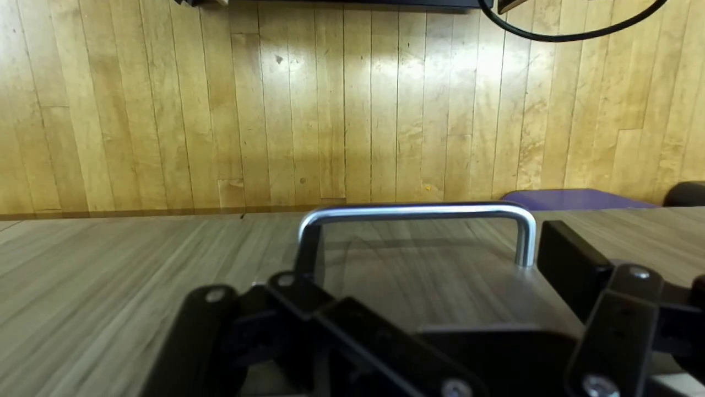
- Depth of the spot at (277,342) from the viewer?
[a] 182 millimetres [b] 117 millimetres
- b
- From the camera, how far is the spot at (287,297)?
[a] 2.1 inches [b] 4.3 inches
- b
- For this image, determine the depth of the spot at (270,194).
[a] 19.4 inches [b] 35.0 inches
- b
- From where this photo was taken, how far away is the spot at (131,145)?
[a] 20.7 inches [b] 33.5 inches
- b
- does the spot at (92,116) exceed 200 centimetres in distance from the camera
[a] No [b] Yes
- a
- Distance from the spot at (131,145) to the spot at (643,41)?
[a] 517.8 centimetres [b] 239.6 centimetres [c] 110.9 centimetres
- c
